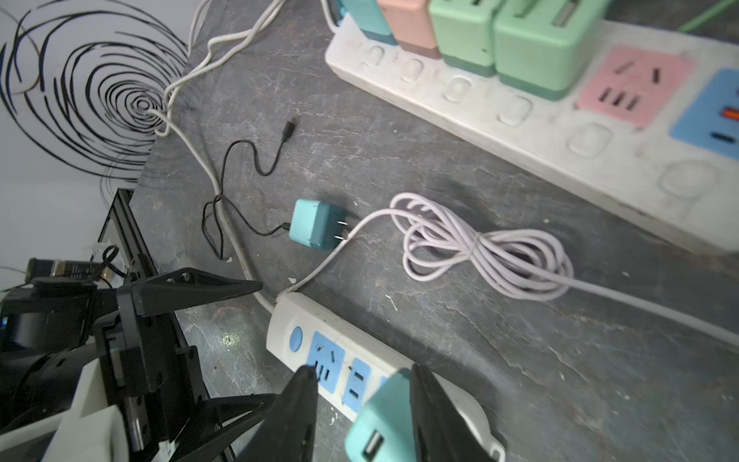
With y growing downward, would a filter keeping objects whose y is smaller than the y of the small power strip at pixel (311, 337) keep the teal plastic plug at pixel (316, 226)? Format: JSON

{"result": "yes"}

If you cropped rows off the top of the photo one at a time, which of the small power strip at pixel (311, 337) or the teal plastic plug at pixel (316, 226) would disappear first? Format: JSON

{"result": "the teal plastic plug"}

